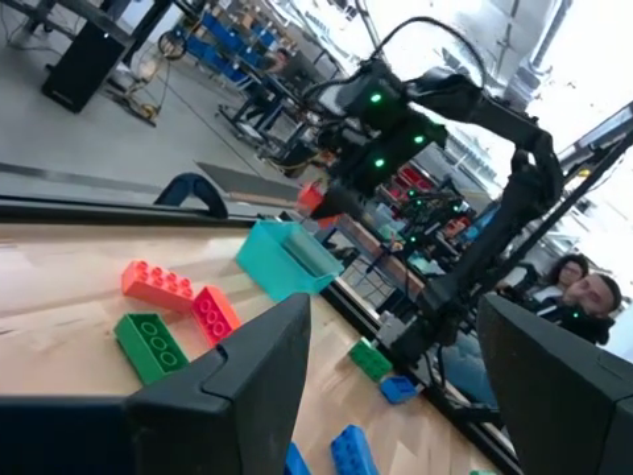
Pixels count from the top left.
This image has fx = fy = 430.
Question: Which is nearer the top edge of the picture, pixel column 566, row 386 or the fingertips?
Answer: the fingertips

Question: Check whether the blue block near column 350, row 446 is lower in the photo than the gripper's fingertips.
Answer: yes

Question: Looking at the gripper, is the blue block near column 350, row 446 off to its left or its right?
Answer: left

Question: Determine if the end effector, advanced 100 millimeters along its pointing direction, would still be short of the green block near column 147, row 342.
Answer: yes

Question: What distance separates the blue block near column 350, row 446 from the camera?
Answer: around 418 millimeters

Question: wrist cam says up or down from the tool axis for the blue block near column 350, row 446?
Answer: down

